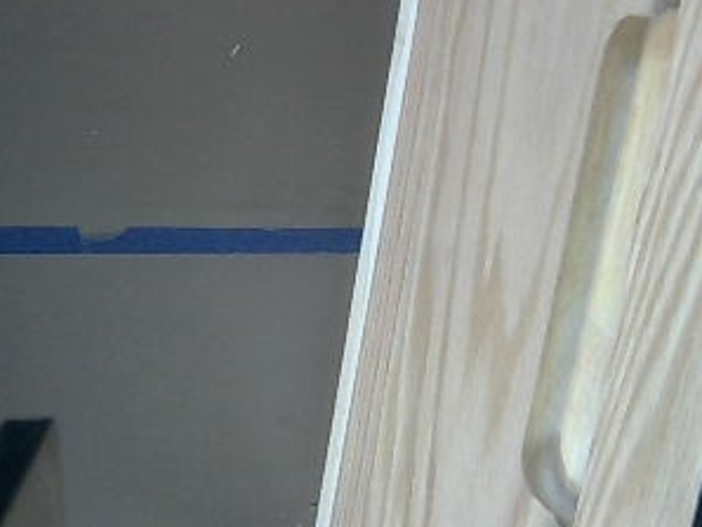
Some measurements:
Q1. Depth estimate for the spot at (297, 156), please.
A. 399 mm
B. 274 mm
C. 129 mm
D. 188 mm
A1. A

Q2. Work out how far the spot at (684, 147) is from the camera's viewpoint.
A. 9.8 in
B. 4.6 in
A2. A

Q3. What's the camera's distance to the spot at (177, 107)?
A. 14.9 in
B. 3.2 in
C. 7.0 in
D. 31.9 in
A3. A

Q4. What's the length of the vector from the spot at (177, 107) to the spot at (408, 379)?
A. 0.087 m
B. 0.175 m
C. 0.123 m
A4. C

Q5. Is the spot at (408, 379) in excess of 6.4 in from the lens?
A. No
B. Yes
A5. B

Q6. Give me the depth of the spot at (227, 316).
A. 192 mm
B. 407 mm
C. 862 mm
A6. B

